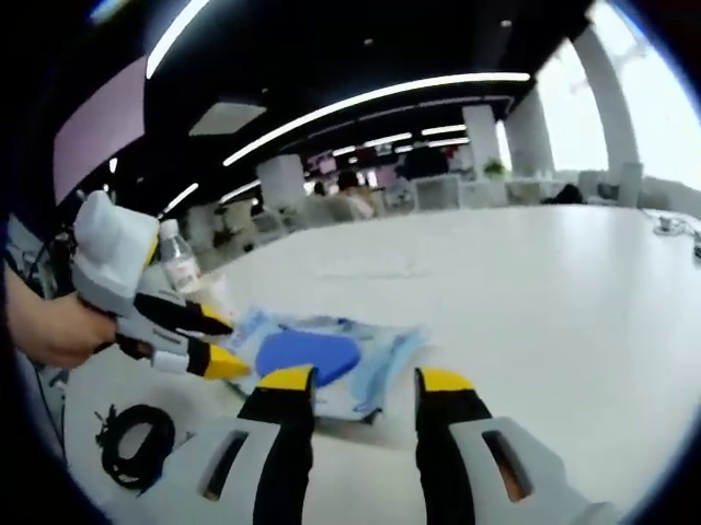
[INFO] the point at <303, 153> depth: 4.99 m.
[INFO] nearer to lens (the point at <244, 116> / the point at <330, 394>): The point at <330, 394>.
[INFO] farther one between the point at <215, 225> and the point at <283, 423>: The point at <215, 225>.
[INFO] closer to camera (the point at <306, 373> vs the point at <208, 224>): The point at <306, 373>.
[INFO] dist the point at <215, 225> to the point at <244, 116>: 2.85 m.
